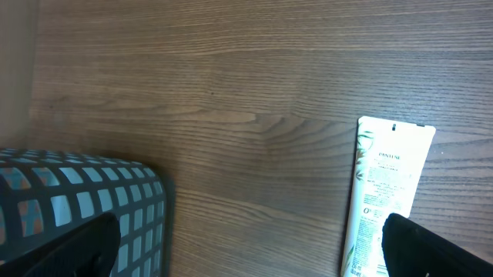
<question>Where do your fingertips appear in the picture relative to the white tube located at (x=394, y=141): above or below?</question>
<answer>below</answer>
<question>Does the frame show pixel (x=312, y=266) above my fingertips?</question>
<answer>no</answer>
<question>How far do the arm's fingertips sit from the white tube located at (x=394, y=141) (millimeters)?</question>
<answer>254</answer>
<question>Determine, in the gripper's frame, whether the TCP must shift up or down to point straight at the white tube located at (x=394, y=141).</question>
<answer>down</answer>
